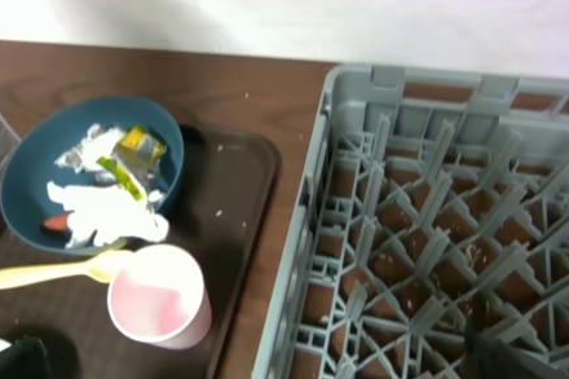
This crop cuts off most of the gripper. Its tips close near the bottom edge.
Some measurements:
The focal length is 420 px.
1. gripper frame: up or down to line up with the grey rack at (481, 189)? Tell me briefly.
It's down.
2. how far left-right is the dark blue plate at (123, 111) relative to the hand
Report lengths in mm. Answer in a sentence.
For the fingers to line up with the dark blue plate, the hand should shift 144 millimetres to the left.
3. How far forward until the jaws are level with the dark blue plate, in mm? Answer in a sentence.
Projected onto the approach axis, the distance from the fingertips to the dark blue plate comes to 413 millimetres.
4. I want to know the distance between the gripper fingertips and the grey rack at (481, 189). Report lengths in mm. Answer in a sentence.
Distance from the claw tips to the grey rack is estimated at 395 millimetres.
